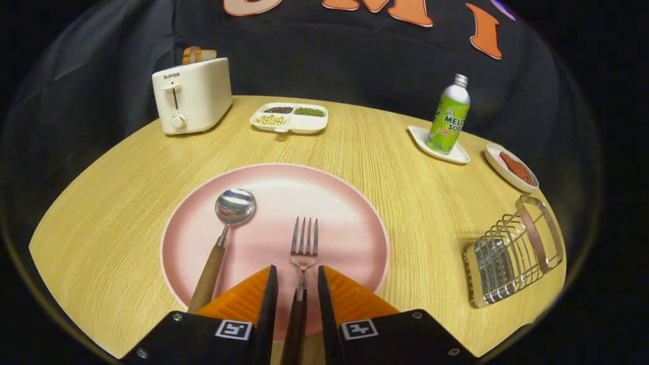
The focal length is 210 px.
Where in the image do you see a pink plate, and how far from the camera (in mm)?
(344,202), 230 mm

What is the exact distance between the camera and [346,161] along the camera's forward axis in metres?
0.330

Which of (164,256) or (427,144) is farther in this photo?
(427,144)

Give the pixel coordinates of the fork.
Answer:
(301,285)

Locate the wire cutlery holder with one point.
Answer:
[511, 253]

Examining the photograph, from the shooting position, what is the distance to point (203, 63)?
0.907ft

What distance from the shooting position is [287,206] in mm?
227

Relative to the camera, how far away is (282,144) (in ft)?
1.169

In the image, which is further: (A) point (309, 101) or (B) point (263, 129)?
(A) point (309, 101)

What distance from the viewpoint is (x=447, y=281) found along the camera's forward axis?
0.554 feet

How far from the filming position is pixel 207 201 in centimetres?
20.0

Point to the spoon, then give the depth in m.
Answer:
[221,237], 0.163 m

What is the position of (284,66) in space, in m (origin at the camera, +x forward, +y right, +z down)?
(0.624, -0.128, -0.478)

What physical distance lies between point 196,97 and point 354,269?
40.6cm

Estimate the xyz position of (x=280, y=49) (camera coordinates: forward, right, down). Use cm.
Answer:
(57.7, -13.7, -54.3)

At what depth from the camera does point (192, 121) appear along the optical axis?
33.5 centimetres

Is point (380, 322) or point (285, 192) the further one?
point (285, 192)

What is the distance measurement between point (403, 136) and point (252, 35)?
2.178ft

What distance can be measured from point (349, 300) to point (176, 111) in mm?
435

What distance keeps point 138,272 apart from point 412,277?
27.9 cm

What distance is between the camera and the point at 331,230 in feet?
0.674
